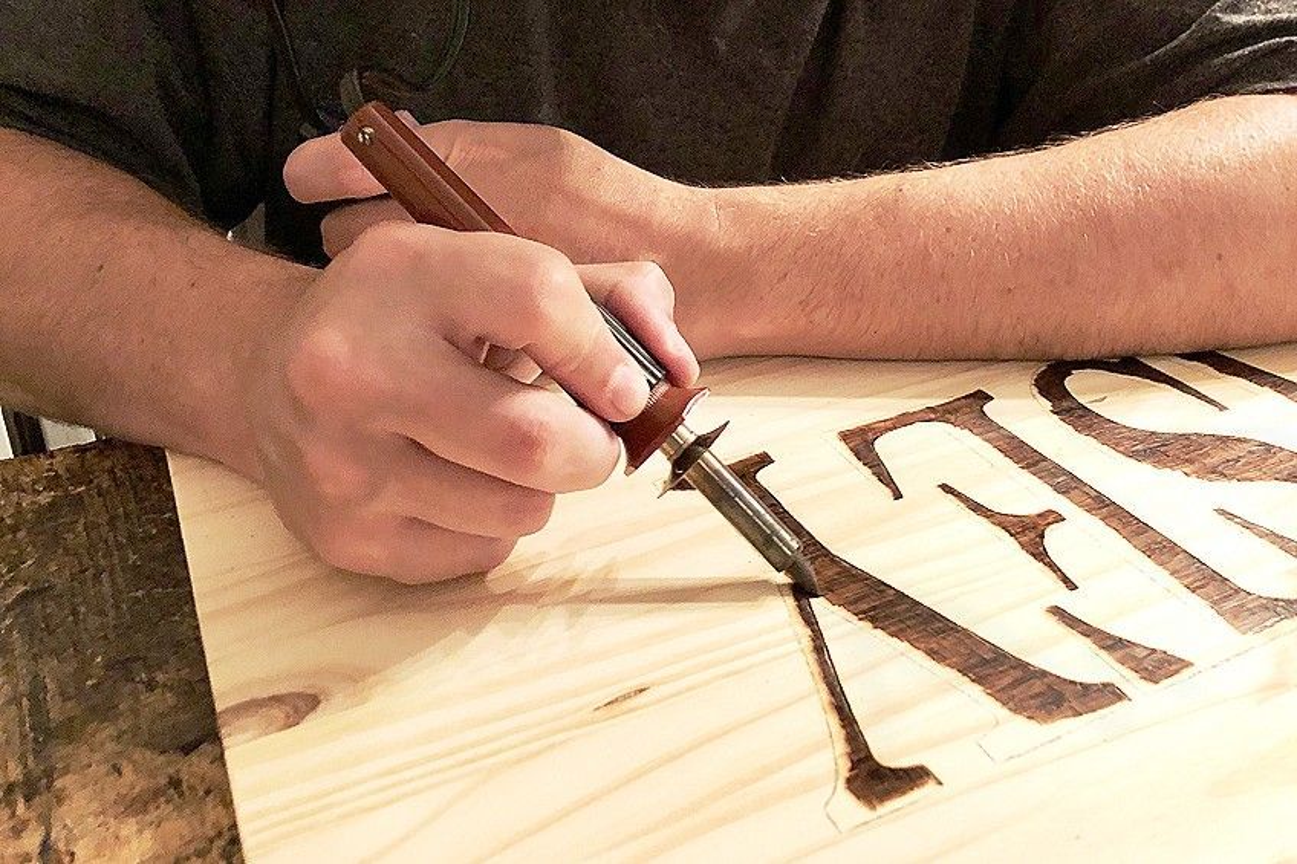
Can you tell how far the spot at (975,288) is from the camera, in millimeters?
597 millimeters
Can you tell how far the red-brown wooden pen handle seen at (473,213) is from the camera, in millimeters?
478 millimeters
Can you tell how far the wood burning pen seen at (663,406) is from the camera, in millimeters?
467 millimeters
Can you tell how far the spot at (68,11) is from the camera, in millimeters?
612 millimeters
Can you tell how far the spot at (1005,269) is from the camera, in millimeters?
600 millimeters
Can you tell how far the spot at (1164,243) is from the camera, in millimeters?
599 millimeters
